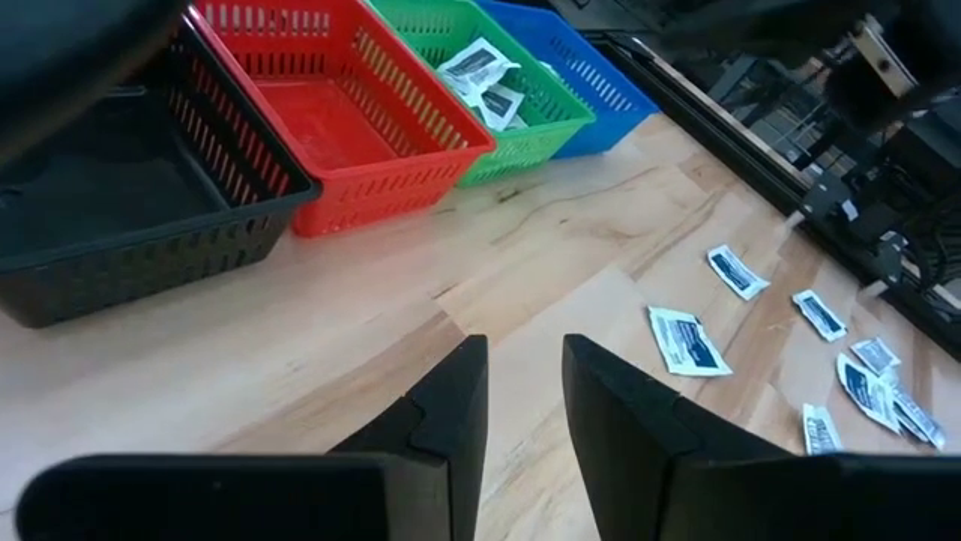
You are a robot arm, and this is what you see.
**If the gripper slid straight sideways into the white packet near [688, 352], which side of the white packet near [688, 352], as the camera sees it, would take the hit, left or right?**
Left.

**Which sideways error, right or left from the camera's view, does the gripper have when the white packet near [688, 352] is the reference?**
Left.

